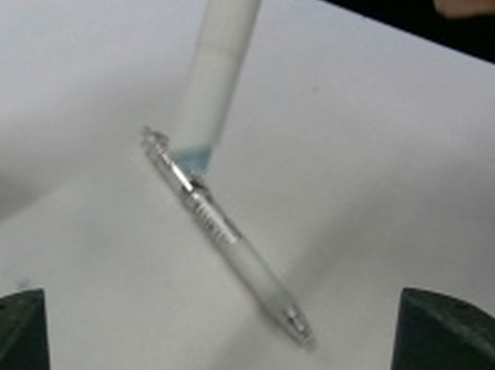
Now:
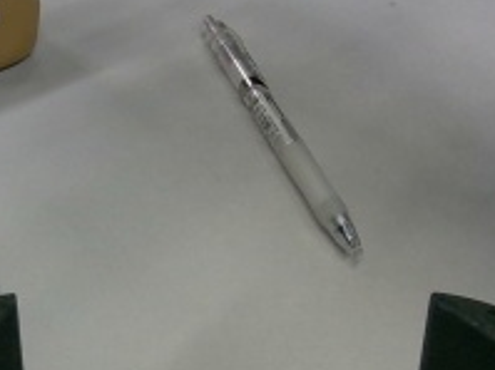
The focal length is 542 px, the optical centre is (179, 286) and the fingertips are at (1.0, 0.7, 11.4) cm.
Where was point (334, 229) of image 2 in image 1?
[285, 321]
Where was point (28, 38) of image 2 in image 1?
out of view
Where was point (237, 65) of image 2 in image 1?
[176, 171]
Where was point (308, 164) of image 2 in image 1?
[254, 261]
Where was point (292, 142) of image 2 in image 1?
[236, 241]
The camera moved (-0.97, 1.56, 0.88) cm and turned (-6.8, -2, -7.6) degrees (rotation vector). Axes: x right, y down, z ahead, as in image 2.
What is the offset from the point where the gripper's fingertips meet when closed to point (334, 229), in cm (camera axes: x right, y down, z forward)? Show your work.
Same point in image 1: (285, 321)
Lens distortion: small
With the camera's turn undone = (285, 321) rotated by (6.8, 2, 7.6) degrees = (303, 272)
Disparity in y = 272 - 229 = 43 px
Pixels from centre = 272 - 286 = -14 px
Depth = (focal length * move down - pixels from centre * move ahead) / disparity = (542 * 1.56 - (-14) * 0.88) / 43 = (845.52 - (-12.32)) / 43 = 857.84 / 43 = 19.9 cm
Right of the camera = (x - centre x) * depth / focal length = (334 - 179) * 19.9 / 542 = 5.7 cm
Down from the camera = (y - centre y) * depth / focal length = (229 - 286) * 19.9 / 542 = -2.1 cm
From the fingertips = (right, down, depth) - fingertips = (5.7, -2.1, 19.9) - (1.0, 0.7, 11.4) = (4.7, -2.8, 8.5) cm
Would closing now pinch that exact spot? no
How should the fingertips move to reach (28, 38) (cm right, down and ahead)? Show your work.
Same point in image 1: out of view, so can't triangulate
Estimated depth ≈ 22.2 cm
Right of the camera = (x - centre x) * depth / focal length = (28 - 179) * 22.2 / 542 = -6.2 cm
Down from the camera = (y - centre y) * depth / focal length = (38 - 286) * 22.2 / 542 = -10.2 cm
From the fingertips = (right, down, depth) - fingertips = (-6.2, -10.2, 22.2) - (1.0, 0.7, 11.4) = (-7.2, -10.9, 10.8) cm
Would closing now pinch that exact spot? no
